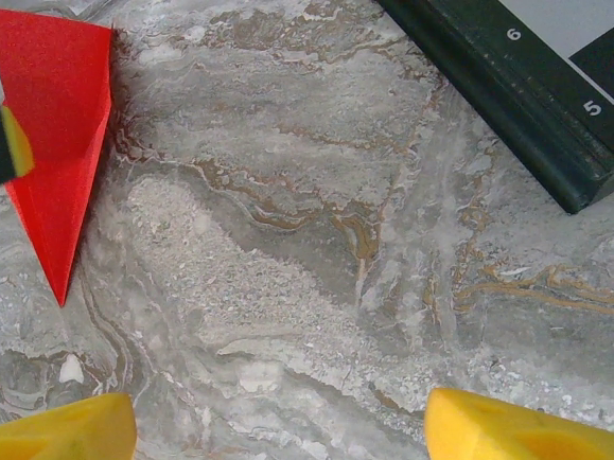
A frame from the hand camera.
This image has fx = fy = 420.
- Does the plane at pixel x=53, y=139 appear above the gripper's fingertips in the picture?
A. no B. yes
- B
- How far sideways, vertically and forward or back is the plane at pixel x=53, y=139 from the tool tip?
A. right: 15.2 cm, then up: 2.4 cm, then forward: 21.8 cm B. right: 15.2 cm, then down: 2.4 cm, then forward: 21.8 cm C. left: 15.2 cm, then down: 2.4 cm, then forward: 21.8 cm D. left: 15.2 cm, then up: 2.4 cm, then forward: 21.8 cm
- D
